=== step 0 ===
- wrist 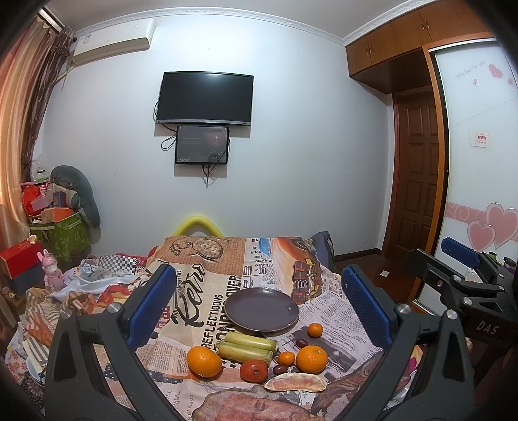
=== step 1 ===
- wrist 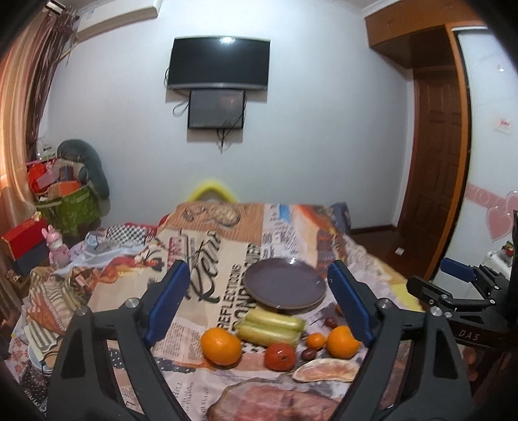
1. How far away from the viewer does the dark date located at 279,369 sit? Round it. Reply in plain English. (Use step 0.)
From the look of it, the dark date located at 279,369 is 1 ft from the camera.
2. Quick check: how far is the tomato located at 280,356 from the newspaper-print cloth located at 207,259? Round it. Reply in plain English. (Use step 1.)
The distance of the tomato located at 280,356 from the newspaper-print cloth located at 207,259 is about 1 ft.
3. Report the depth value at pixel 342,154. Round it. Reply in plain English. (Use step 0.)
The picture puts pixel 342,154 at a depth of 6 ft.
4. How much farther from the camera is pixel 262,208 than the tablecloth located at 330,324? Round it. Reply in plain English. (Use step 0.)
Measured from the camera, pixel 262,208 sits behind the tablecloth located at 330,324 by 4 ft.
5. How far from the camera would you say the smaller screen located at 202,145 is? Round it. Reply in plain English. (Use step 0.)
The camera is separated from the smaller screen located at 202,145 by 4 ft.
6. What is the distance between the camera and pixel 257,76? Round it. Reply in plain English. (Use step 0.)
Pixel 257,76 appears at a camera distance of 5 ft.
